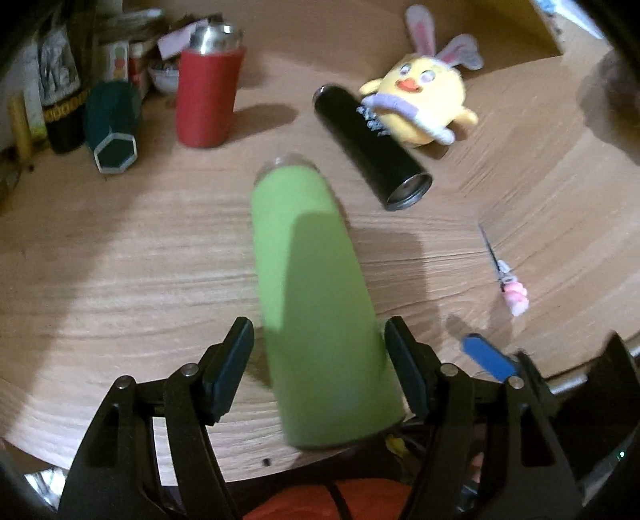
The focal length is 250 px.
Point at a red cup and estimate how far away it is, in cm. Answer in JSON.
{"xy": [208, 92], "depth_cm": 16.4}
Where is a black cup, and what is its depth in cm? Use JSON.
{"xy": [370, 146], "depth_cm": 24.9}
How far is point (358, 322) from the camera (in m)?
0.11
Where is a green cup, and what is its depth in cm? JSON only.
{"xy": [316, 304], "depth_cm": 11.0}
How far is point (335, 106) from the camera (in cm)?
27.9
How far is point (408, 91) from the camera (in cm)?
30.9
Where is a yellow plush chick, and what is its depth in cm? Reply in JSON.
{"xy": [420, 100], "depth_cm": 30.5}
